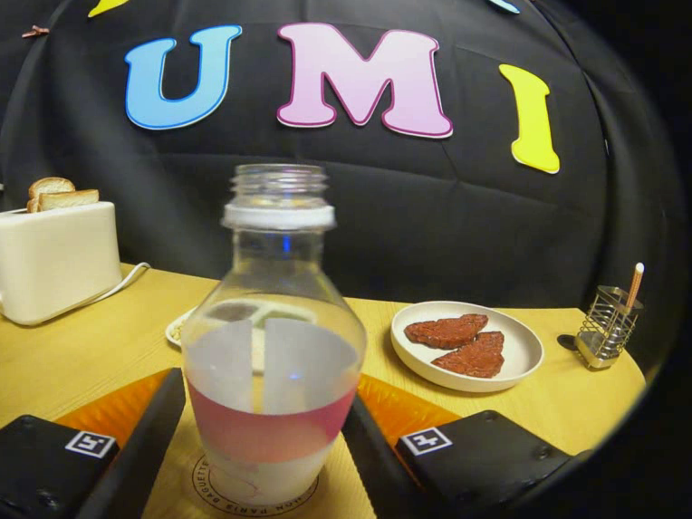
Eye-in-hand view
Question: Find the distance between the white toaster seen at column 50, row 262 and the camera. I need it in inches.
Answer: 8.8 inches.

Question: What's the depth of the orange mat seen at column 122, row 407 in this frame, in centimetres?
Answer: 7.9 centimetres.

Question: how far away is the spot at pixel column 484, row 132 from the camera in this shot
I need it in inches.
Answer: 19.8 inches.

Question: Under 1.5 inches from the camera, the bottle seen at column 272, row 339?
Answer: No.

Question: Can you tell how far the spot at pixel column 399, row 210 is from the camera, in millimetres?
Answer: 536 millimetres.

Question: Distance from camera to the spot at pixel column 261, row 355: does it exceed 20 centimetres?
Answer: No.

